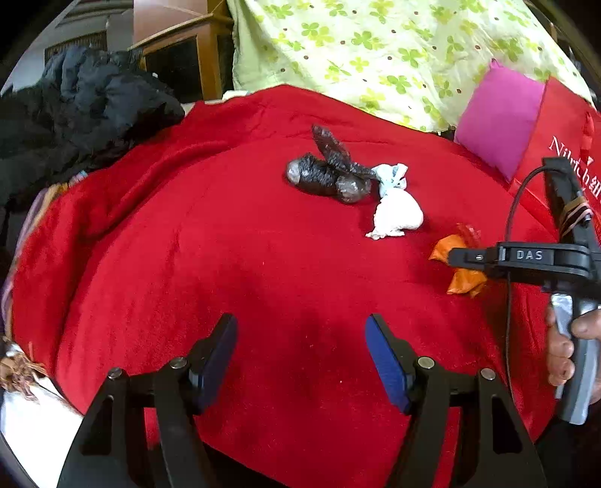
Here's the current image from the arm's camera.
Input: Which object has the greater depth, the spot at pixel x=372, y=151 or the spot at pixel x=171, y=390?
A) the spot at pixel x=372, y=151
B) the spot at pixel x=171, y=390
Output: A) the spot at pixel x=372, y=151
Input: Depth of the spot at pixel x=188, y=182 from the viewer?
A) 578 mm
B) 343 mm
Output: B) 343 mm
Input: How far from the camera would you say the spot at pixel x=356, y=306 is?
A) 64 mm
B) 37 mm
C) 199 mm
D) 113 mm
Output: C) 199 mm
